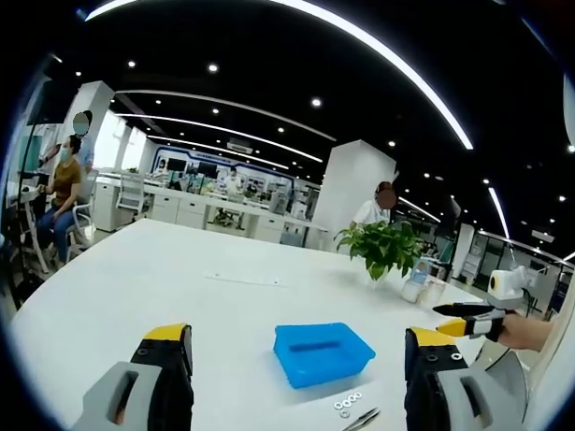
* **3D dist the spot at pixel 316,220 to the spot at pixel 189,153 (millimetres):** 4581
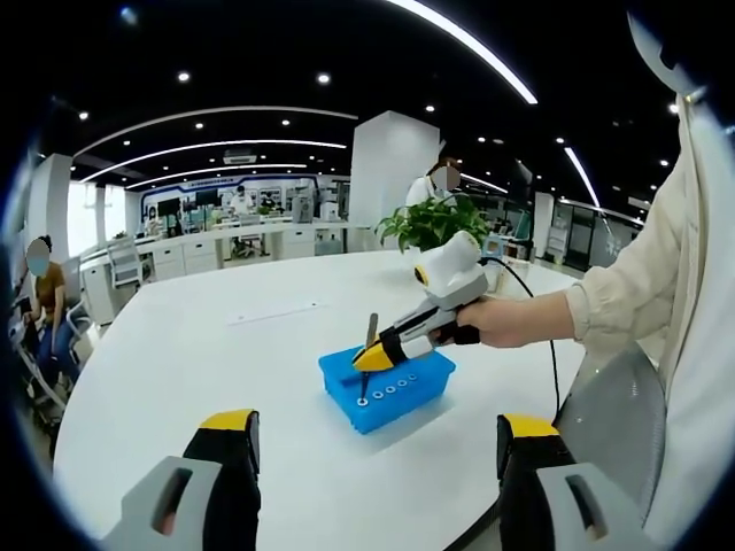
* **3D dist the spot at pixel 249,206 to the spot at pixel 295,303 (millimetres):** 5288
